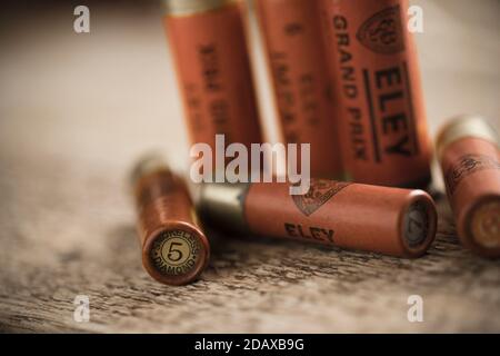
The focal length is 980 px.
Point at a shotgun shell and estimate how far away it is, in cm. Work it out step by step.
Pixel: (327, 215)
Endpoints: (198, 204), (436, 224)
Apparent size = sqrt((436 - 198)^2 + (224 - 204)^2) = 239 px
True size: about 6.0 cm
Depth = focal length * true size / apparent size = 980 * 6.0 / 239 = 24.6 cm
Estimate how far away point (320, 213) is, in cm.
24.7
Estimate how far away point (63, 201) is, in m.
0.33
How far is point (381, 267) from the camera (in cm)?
24.1
